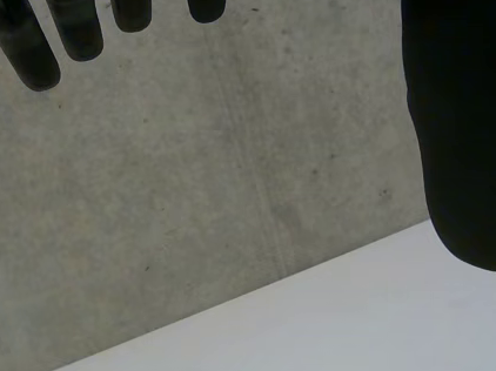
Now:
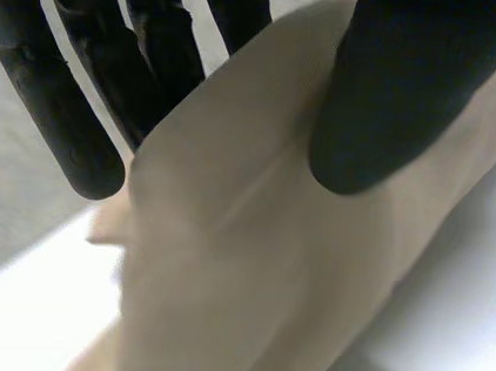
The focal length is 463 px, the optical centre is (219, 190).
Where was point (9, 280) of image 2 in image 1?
[164, 348]
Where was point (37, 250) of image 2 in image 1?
[189, 325]
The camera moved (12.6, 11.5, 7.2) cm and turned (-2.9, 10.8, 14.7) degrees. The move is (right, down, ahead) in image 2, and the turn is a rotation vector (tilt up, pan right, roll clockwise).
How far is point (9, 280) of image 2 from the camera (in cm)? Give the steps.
Same point in image 1: (164, 348)
Lens distortion: small
Corrected for the turn = (164, 348) rotated by (2.9, -10.8, -14.7) degrees = (116, 347)
Disparity in x = 116 - 9 = 107 px
Pixels from centre = 116 - 219 = -103 px
Depth = (focal length * move right - pixels from centre * move ahead) / disparity = (463 * 12.6 - (-103) * 7.2) / 107 = (5833.8 - (-741.6)) / 107 = 6575.4 / 107 = 61.5 cm
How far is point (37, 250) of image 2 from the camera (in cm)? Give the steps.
Same point in image 1: (189, 325)
Lens distortion: small
Corrected for the turn = (189, 325) rotated by (2.9, -10.8, -14.7) degrees = (134, 317)
Disparity in x = 134 - 37 = 97 px
Pixels from centre = 134 - 219 = -85 px
Depth = (focal length * move right - pixels from centre * move ahead) / disparity = (463 * 12.6 - (-85) * 7.2) / 97 = (5833.8 - (-612)) / 97 = 6445.8 / 97 = 66.5 cm
